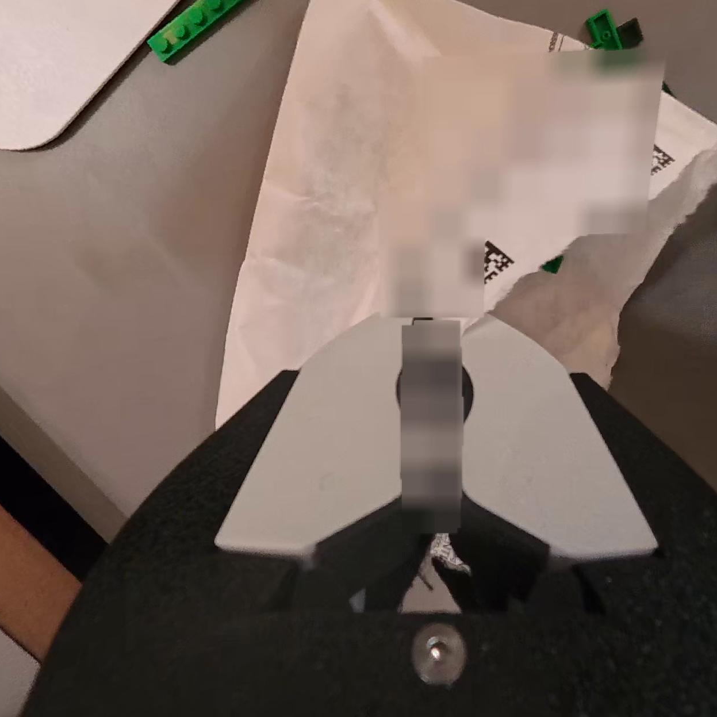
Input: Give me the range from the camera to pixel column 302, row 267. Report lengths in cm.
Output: ~18 cm.
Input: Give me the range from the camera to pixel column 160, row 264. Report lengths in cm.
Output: ~20 cm.
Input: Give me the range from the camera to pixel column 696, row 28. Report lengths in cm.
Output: ~14 cm.
